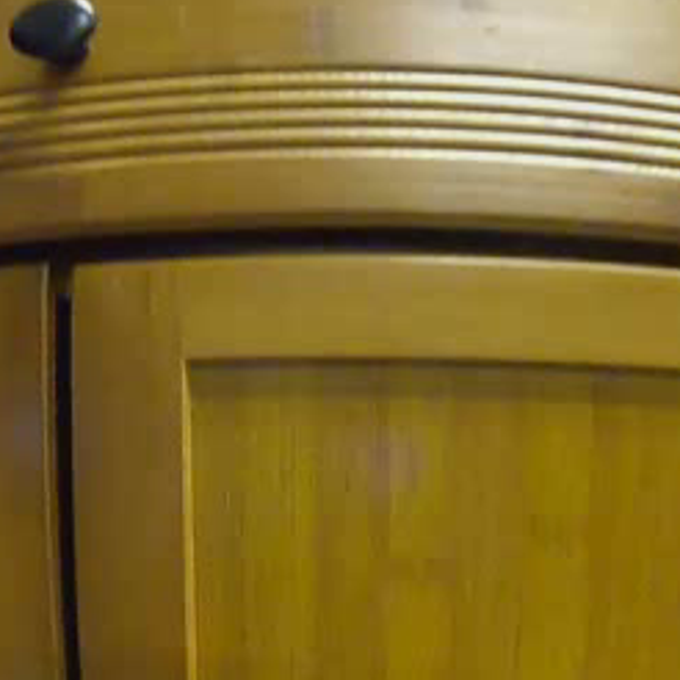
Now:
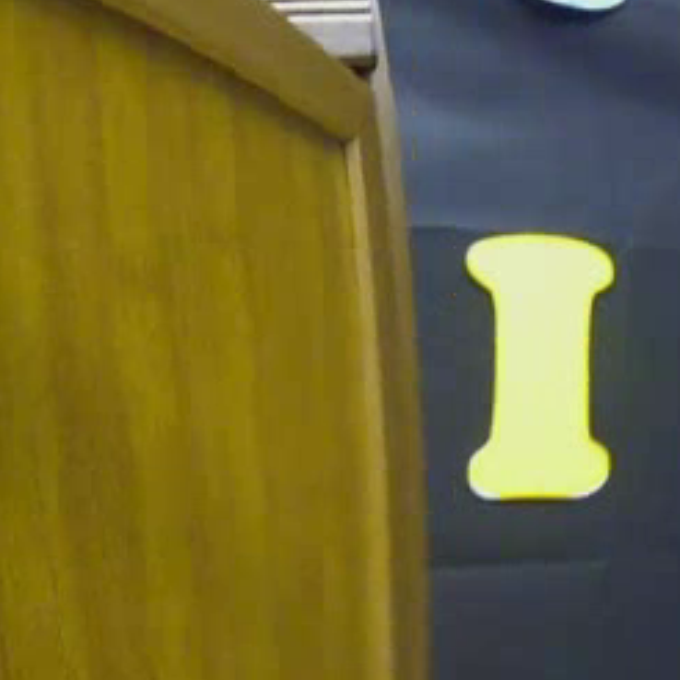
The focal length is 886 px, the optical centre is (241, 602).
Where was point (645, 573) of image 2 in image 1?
out of view
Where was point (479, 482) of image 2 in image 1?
out of view
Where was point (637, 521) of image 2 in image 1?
out of view
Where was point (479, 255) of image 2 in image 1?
out of view
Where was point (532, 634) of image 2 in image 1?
out of view
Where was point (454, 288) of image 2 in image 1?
out of view
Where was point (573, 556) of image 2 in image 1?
out of view
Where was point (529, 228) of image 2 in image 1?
out of view
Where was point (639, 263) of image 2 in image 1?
out of view
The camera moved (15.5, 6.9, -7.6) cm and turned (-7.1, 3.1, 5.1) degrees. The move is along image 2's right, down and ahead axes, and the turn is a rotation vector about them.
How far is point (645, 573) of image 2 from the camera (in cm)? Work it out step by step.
In image 1: out of view, so can't triangulate
Depth by eye ≈ 99.8 cm
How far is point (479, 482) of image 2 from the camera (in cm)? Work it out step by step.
In image 1: out of view, so can't triangulate
Depth by eye ≈ 94.0 cm
